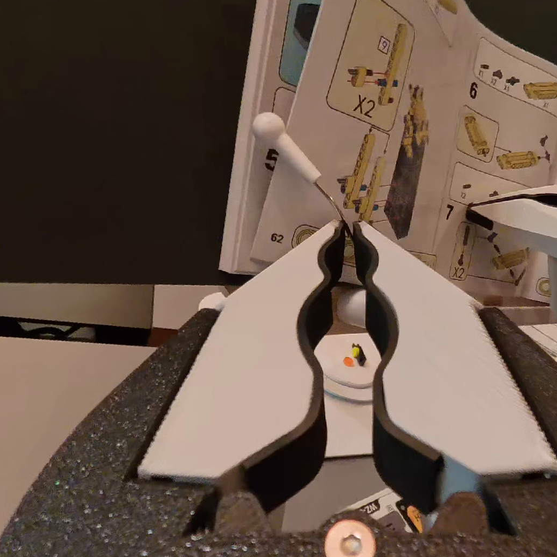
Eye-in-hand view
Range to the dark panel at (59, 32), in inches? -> 4.6 in
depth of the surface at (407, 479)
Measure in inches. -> 2.8 in
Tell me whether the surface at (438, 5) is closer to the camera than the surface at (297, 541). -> no
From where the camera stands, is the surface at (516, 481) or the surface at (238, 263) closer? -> the surface at (516, 481)
